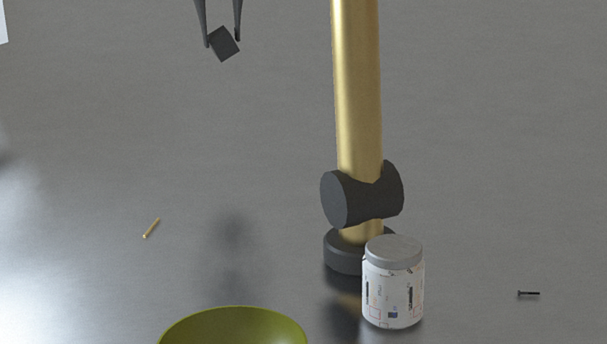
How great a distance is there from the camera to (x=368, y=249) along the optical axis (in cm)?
122.3

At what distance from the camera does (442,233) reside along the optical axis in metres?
1.47

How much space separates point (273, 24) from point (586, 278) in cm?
142.5

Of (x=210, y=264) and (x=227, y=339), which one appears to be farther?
(x=210, y=264)

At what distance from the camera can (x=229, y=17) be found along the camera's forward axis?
8.694ft

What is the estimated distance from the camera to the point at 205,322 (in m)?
1.20

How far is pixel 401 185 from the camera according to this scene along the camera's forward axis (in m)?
1.35

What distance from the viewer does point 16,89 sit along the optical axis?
2130 millimetres

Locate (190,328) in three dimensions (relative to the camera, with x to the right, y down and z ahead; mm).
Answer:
(-136, 189, 1188)

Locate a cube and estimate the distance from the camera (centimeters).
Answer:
(222, 44), 173.3 centimeters

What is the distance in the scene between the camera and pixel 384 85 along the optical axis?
210.8 centimetres

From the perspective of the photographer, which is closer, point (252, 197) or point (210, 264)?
point (210, 264)

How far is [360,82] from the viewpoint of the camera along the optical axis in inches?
50.51

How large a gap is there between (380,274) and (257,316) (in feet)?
0.52

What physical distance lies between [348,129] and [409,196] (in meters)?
0.33

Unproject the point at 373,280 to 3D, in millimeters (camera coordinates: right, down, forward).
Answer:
(86, 134, 1216)

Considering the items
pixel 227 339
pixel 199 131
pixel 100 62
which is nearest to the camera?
pixel 227 339

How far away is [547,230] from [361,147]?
35.6 cm
